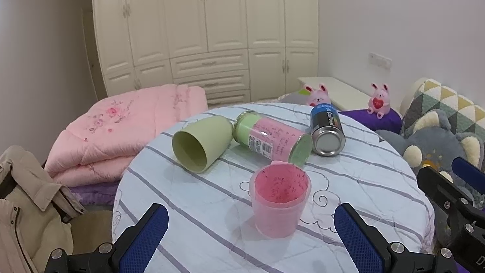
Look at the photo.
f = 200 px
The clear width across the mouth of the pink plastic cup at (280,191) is 0.055 m.
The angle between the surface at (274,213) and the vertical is 4 deg.
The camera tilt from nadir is 61 deg.
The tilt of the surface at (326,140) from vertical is 0 deg.
